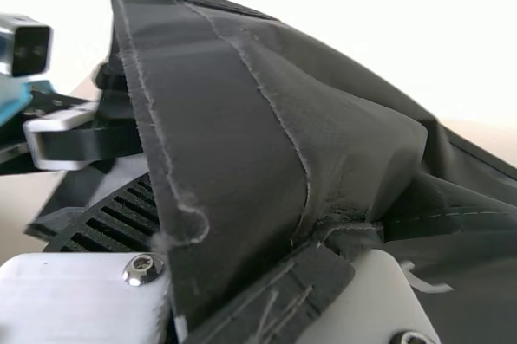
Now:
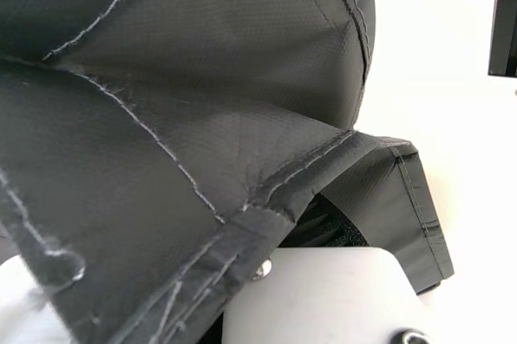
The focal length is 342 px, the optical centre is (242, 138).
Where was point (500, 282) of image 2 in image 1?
out of view
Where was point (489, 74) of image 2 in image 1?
out of view
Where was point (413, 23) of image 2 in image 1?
out of view
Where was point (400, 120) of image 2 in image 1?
out of view
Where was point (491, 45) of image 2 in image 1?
out of view
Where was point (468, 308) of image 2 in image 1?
out of view
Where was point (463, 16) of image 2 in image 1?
out of view
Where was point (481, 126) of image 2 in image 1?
out of view
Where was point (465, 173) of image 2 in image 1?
out of view
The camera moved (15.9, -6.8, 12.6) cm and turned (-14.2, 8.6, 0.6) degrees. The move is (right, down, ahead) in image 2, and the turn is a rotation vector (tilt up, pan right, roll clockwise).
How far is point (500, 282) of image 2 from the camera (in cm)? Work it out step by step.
Match in image 1: out of view, so can't triangulate
Estimated depth ≈ 29.3 cm
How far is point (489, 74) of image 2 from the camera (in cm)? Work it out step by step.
Match in image 1: out of view, so can't triangulate
Estimated depth ≈ 38.6 cm
